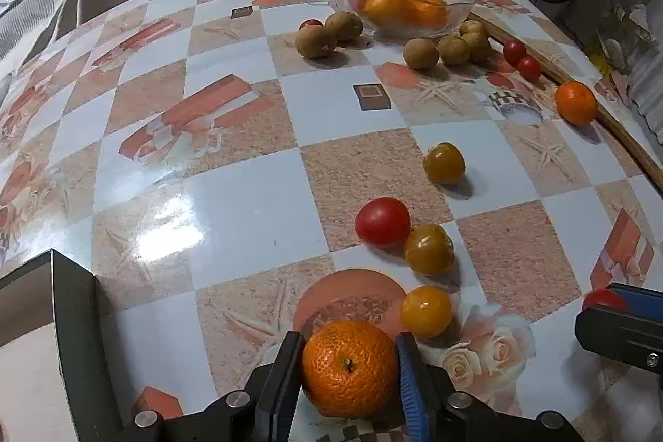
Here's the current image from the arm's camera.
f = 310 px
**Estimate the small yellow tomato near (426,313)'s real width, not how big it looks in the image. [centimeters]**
Around 2.1 centimeters across.

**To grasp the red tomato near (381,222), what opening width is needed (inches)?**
About 0.9 inches across.

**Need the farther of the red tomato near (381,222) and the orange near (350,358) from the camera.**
Probably the red tomato.

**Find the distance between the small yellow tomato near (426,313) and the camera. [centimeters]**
It's about 12.1 centimeters away.

